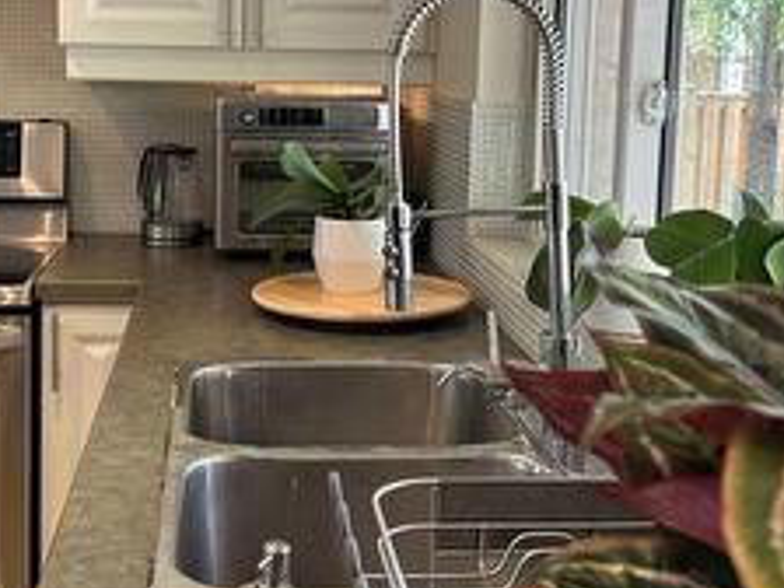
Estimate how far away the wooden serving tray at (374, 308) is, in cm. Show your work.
Edge pixels: (250, 297), (471, 303)
Real size ≈ 40.3 cm
Size in the image = √((471 - 250)² + (303 - 297)²) = 221 px
Focal length ≈ 1150 px
Distance from the camera = focal length × real size / size in the image = 1150 × 40.3 / 221 = 209.7 cm
